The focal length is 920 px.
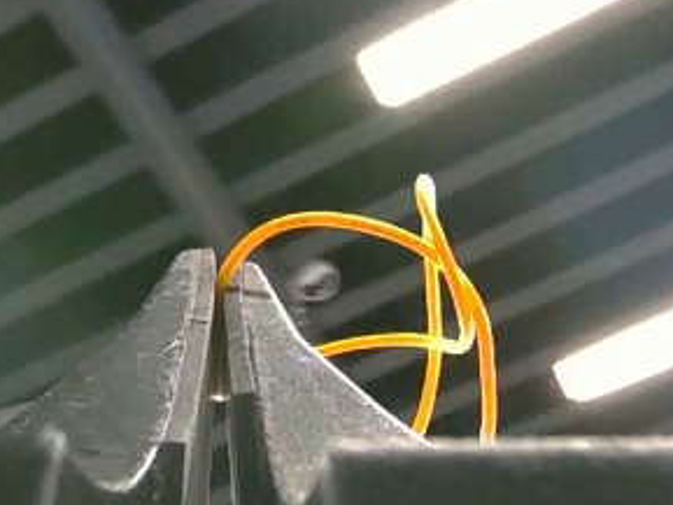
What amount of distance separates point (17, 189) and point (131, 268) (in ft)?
0.713

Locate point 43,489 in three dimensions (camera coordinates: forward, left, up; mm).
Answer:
(40, 13, -10)

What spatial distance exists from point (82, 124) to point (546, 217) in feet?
2.408

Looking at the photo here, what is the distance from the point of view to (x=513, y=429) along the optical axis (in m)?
1.686

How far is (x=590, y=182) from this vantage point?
147.2 cm

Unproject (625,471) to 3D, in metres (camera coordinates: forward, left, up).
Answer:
(0.035, -0.010, -0.008)

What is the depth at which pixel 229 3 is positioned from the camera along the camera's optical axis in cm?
123.8

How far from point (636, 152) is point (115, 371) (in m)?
1.453

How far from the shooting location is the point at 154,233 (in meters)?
1.404

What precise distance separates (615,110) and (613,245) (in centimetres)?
23.9

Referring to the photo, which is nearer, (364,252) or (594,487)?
(594,487)

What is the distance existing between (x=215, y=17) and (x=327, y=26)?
0.531ft

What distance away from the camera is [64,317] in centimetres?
145.9

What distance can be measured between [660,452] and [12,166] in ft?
4.555

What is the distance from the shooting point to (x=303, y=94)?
4.431 ft

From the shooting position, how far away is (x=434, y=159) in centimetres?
142.7

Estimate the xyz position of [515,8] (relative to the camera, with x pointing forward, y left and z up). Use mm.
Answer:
(1286, -249, 343)

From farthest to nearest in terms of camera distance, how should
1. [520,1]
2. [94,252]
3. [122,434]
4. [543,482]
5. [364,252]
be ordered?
1. [364,252]
2. [94,252]
3. [520,1]
4. [122,434]
5. [543,482]

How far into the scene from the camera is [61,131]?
1309 mm

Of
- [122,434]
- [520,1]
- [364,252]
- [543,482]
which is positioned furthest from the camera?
[364,252]

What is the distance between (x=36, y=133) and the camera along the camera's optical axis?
1305 millimetres

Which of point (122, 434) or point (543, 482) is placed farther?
point (122, 434)

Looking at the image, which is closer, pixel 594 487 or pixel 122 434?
pixel 594 487
